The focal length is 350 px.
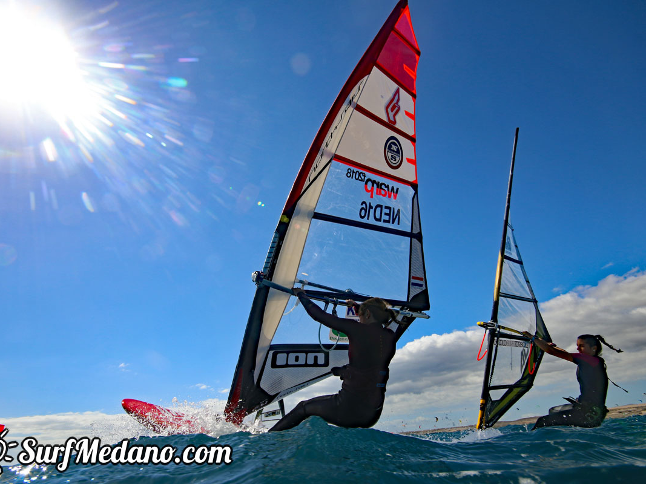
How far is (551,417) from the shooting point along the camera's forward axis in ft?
17.5

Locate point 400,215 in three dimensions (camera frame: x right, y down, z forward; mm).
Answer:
(1322, -453, 6030)

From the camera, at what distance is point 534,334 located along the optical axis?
815 centimetres

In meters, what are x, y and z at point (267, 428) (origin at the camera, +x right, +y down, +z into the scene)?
(-0.71, 2.37, 4.51)

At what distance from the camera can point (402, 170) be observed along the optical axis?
620cm

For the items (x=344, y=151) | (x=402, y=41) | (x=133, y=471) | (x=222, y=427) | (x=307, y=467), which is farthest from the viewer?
(x=402, y=41)

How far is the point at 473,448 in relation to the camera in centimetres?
393

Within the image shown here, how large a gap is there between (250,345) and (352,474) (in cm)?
226

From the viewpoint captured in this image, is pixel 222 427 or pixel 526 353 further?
pixel 526 353

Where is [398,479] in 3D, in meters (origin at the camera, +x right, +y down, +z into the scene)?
(0.51, 1.62, 2.41)

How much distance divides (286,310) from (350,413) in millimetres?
1657

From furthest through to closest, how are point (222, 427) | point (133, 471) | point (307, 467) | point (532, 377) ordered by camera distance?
point (532, 377) → point (222, 427) → point (133, 471) → point (307, 467)

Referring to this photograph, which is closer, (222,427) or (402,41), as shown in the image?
(222,427)

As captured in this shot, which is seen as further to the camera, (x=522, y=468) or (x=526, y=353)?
(x=526, y=353)

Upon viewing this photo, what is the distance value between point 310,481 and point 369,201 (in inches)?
161

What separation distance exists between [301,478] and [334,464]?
0.40 metres

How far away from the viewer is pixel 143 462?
3228mm

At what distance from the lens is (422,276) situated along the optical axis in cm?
597

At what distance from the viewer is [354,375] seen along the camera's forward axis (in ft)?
10.9

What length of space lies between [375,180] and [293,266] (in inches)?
82.4

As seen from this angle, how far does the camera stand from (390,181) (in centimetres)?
598

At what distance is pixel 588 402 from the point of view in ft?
16.8

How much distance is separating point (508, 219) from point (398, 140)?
12.1ft
